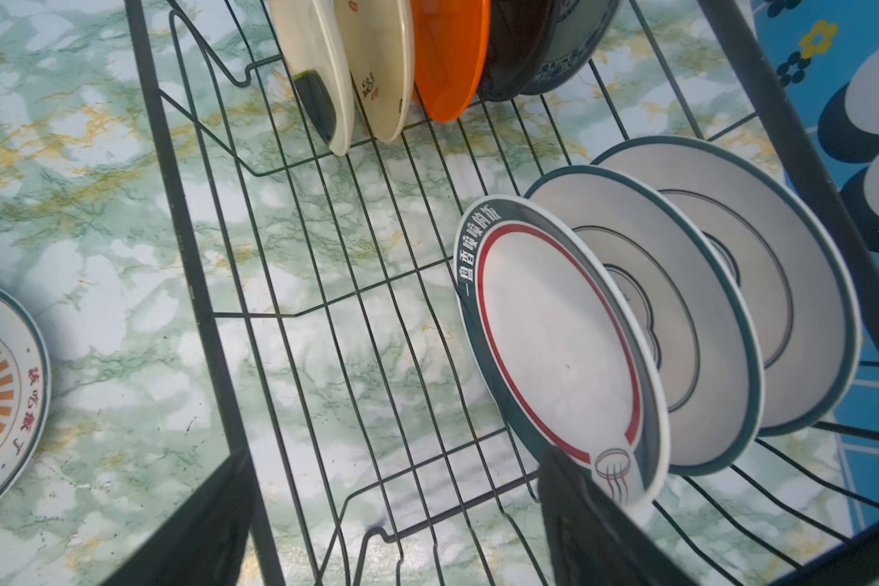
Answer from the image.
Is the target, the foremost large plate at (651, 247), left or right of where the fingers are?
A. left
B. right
B

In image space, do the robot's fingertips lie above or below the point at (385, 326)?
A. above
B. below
B

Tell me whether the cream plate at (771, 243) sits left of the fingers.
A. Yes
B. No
B

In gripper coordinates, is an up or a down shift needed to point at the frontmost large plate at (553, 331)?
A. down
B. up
A

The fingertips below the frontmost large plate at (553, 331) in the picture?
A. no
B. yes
B

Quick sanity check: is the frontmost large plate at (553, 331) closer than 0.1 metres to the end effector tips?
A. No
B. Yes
A

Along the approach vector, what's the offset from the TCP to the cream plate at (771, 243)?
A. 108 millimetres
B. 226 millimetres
A

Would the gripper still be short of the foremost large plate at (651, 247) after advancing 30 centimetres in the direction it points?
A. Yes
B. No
B

